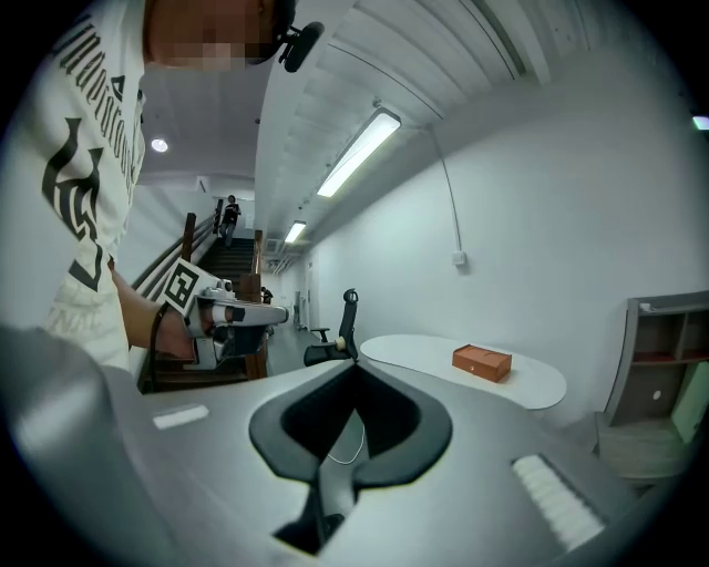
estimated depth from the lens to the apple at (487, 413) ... not in the image
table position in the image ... (482, 384)
